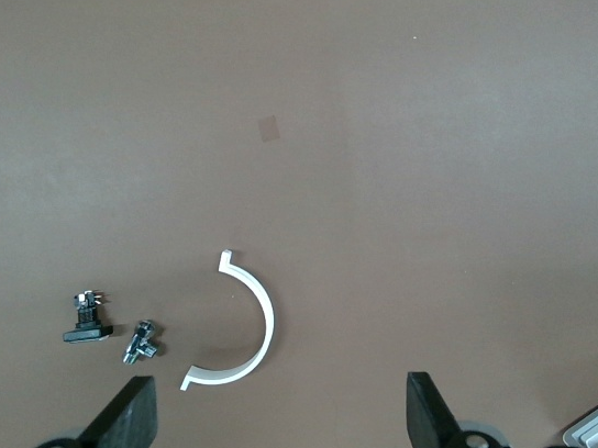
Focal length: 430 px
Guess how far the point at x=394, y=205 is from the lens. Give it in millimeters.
544 millimeters
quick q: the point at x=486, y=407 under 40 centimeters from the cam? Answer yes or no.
no
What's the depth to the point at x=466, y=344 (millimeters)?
554 millimeters
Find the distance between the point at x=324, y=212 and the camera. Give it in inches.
21.6 inches
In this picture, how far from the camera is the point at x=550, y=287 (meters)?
0.541 meters
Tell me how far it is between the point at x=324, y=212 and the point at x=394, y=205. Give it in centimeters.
8.9 centimeters
